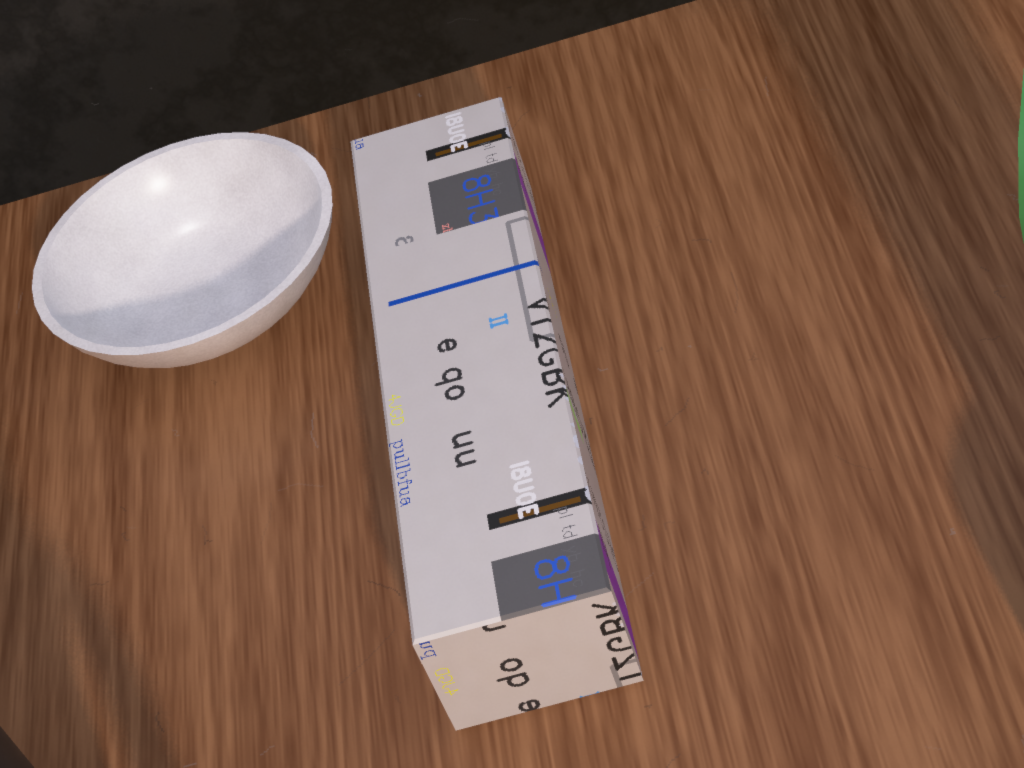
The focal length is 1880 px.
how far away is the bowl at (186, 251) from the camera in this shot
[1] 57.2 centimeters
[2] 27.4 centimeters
1
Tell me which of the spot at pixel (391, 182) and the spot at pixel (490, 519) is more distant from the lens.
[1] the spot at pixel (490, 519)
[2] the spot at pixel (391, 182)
2
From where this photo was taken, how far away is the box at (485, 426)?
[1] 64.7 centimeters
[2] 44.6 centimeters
2
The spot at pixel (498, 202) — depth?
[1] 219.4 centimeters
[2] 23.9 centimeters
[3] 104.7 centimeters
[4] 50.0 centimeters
4
